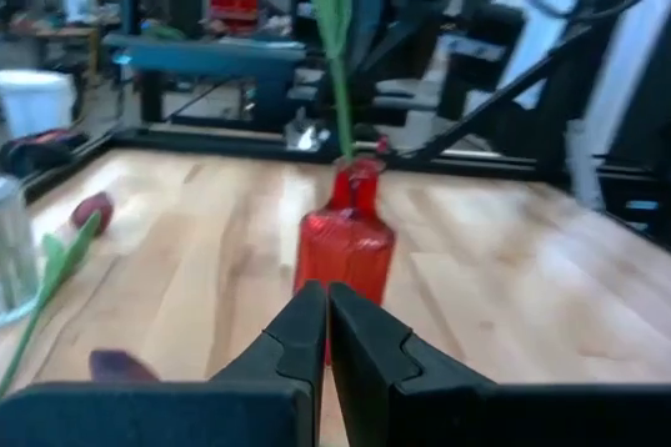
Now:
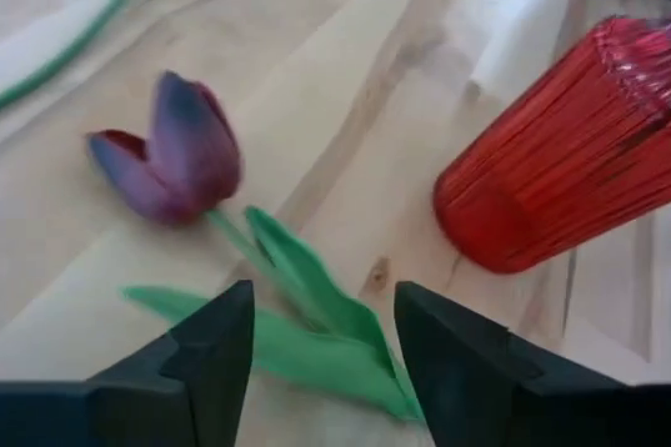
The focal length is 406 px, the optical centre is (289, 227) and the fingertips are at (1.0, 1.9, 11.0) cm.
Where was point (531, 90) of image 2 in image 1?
[299, 258]
